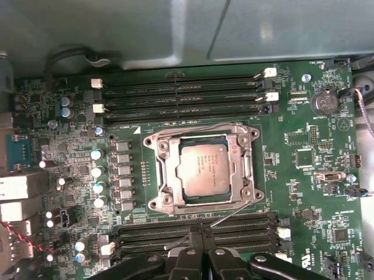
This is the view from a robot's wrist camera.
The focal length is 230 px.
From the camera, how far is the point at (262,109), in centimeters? 19.8
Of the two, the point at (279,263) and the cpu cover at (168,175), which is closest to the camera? point at (279,263)
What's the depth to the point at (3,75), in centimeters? 15.5
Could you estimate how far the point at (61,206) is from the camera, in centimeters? 20.1
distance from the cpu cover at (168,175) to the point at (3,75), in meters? 0.137
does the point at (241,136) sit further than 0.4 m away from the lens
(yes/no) No.
